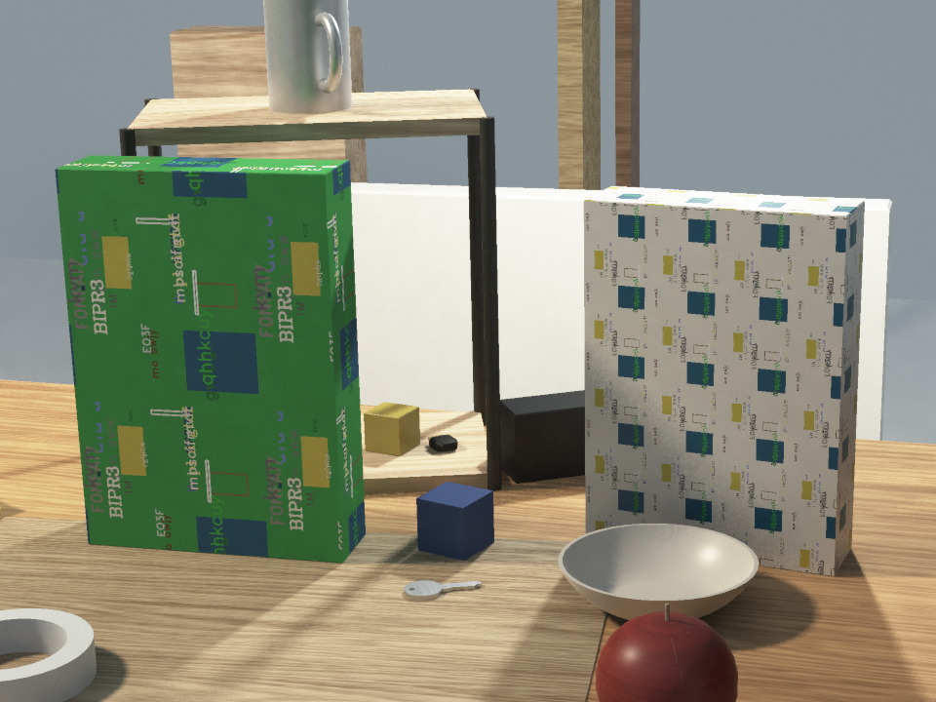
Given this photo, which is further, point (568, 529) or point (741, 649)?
point (568, 529)

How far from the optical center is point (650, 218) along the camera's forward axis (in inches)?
48.96

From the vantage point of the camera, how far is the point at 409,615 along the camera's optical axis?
3.964 ft

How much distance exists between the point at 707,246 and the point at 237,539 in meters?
0.410

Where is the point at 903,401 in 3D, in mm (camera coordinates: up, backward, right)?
(-129, -4538, 1121)

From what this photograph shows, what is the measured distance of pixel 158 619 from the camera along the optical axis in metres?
1.212

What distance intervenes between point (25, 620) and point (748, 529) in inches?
20.04

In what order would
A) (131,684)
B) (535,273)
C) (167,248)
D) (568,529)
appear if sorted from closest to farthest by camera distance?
1. (131,684)
2. (167,248)
3. (568,529)
4. (535,273)

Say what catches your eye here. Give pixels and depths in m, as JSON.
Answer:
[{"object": "plug", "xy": [443, 443], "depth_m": 1.493}, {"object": "bowl", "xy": [658, 568], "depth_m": 1.256}]

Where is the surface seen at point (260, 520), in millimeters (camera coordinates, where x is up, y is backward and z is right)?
(-125, -1306, -153)

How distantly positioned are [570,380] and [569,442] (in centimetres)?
108.9

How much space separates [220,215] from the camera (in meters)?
1.247

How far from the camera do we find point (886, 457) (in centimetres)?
149.7

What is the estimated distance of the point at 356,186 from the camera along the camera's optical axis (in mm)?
2592

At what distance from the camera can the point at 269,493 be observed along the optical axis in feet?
4.259

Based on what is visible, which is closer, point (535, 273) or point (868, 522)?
point (868, 522)

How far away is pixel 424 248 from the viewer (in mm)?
2556

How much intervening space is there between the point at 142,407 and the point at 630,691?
1.574 feet
